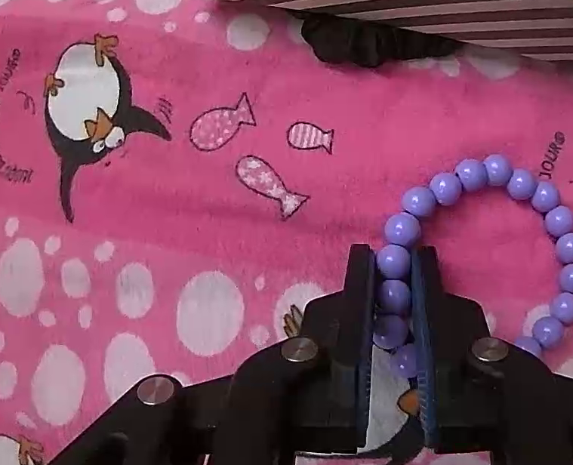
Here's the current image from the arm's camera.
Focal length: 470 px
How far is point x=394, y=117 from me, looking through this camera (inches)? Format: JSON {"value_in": 5}
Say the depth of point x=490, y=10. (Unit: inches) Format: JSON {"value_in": 4}
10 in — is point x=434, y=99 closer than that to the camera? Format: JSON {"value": true}
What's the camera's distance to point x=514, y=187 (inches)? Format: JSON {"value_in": 5}
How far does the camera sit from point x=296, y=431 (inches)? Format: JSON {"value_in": 3}
